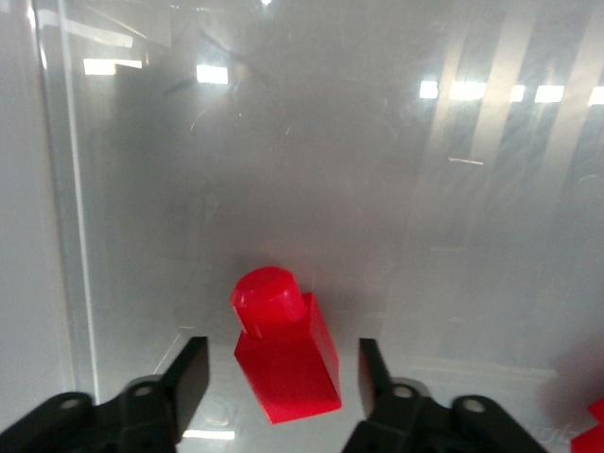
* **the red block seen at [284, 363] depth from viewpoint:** 0.135 m.
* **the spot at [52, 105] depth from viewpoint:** 0.145 m.
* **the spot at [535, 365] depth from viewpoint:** 0.168 m.
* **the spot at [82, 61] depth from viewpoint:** 0.139 m.
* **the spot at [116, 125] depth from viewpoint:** 0.146 m.
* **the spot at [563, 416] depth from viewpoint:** 0.176 m.
